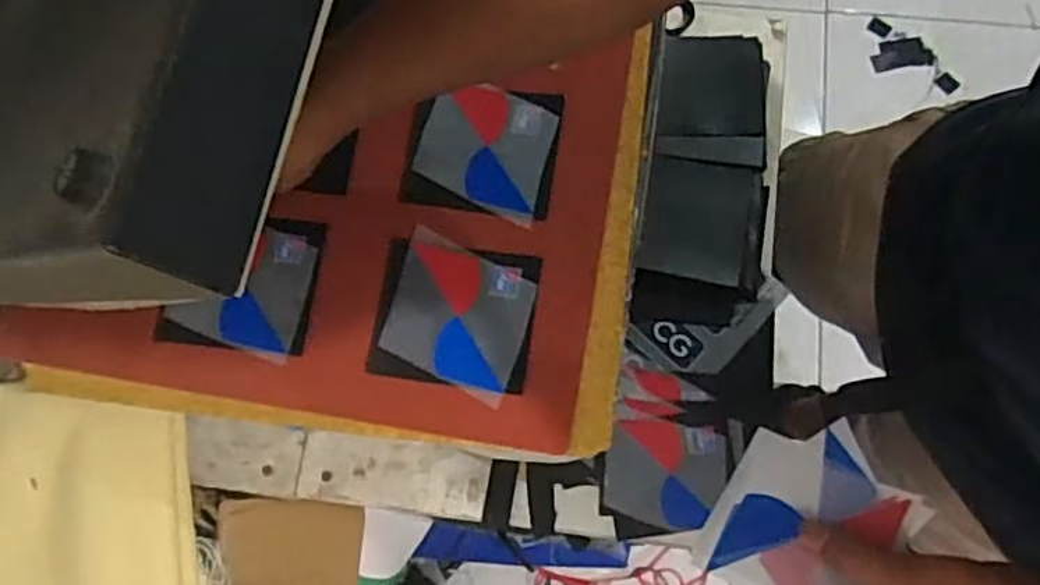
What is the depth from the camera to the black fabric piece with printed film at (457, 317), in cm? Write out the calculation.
Edges: (386, 291), (528, 340)
Physical span parallel to the image plane ≈ 9.6 cm
Span in pixels = √((528 - 386)² + (340 - 291)²) = 150 px
Focal length ≈ 790 px
Depth = focal length × physical span / span in pixels = 790 × 9.6 / 150 = 50.6 cm
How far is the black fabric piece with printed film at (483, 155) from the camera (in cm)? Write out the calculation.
Edges: (411, 138), (554, 164)
Physical span parallel to the image plane ≈ 9.7 cm
Span in pixels = √((554 - 411)² + (164 - 138)²) = 145 px
Depth = focal length × physical span / span in pixels = 790 × 9.7 / 145 = 52.8 cm
